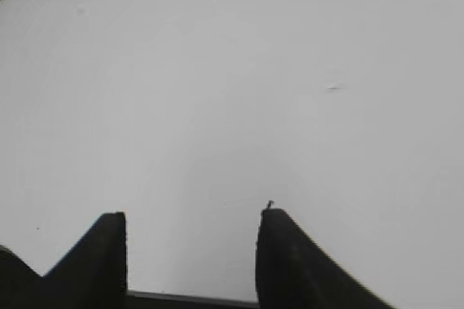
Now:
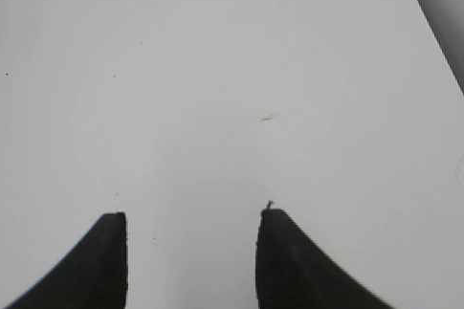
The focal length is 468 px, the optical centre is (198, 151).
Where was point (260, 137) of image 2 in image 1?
[328, 109]
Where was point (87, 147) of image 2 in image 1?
[154, 95]
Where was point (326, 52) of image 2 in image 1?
[407, 32]
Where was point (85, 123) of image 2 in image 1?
[154, 71]
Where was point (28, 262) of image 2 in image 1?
[88, 196]
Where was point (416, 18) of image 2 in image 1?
out of view
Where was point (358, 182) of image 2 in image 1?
[422, 168]
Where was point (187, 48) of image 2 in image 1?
[264, 9]
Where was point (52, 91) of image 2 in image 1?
[125, 34]
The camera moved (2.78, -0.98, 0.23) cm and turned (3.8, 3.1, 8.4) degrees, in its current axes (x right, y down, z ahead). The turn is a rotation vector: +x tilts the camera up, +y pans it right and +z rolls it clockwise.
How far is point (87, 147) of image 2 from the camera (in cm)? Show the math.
In image 1: (154, 95)
Lens distortion: small
With the camera's turn undone = (154, 95) rotated by (-3.8, -3.1, -8.4) degrees = (123, 135)
Parallax in x = 123 - 87 = 36 px
Pixels from centre = 123 - 198 = -75 px
Depth = (focal length * move right - pixels from centre * move ahead) / parallax = (468 * 2.78 - (-75) * 0.23) / 36 = (1301.04 - (-17.25)) / 36 = 1318.29 / 36 = 36.6 cm
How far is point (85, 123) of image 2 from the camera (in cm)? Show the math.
In image 1: (154, 71)
Lens distortion: small
With the camera's turn undone = (154, 71) rotated by (-3.8, -3.1, -8.4) degrees = (120, 111)
Parallax in x = 120 - 85 = 35 px
Pixels from centre = 120 - 198 = -78 px
Depth = (focal length * move right - pixels from centre * move ahead) / parallax = (468 * 2.78 - (-78) * 0.23) / 35 = (1301.04 - (-17.94)) / 35 = 1318.98 / 35 = 37.7 cm
